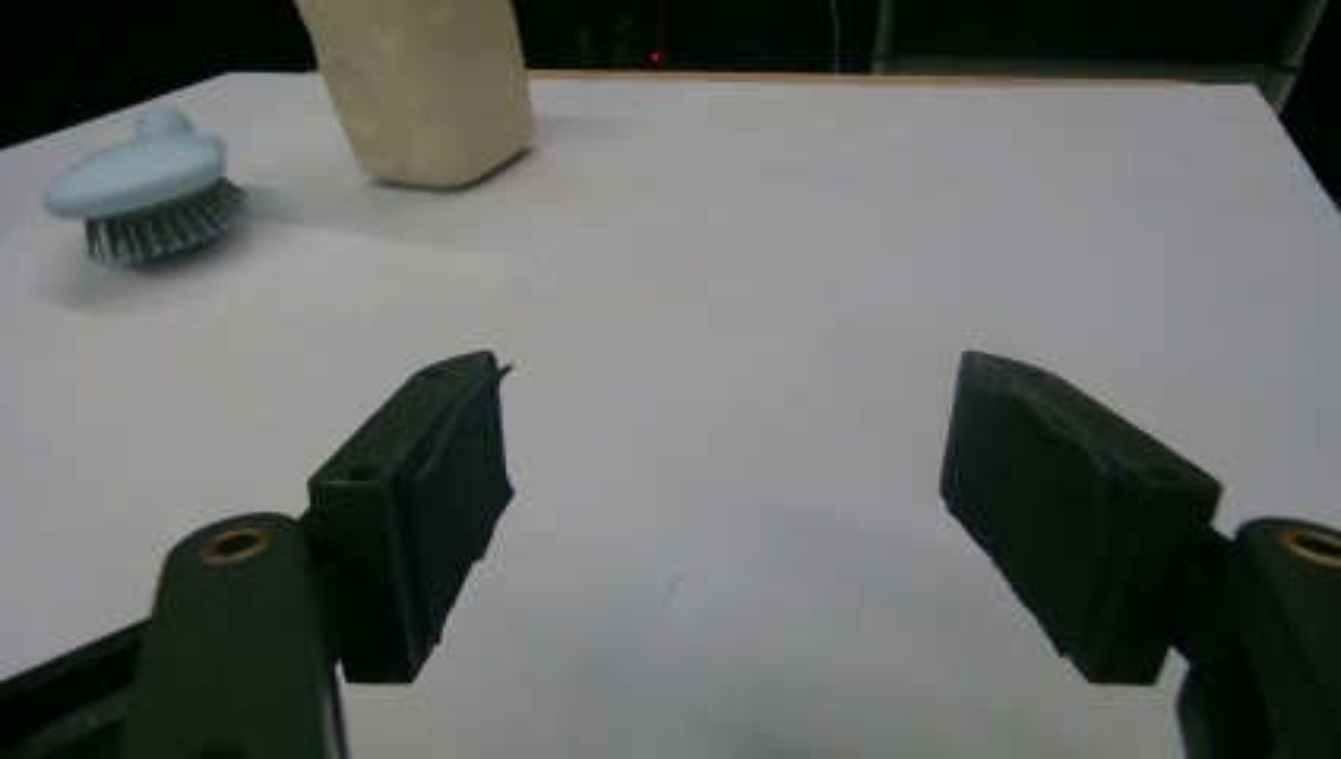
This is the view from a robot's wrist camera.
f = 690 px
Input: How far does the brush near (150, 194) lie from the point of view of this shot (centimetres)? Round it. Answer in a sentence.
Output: The brush near (150, 194) is at a depth of 28 centimetres.
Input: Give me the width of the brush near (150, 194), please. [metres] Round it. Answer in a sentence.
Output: The width of the brush near (150, 194) is 0.05 metres.
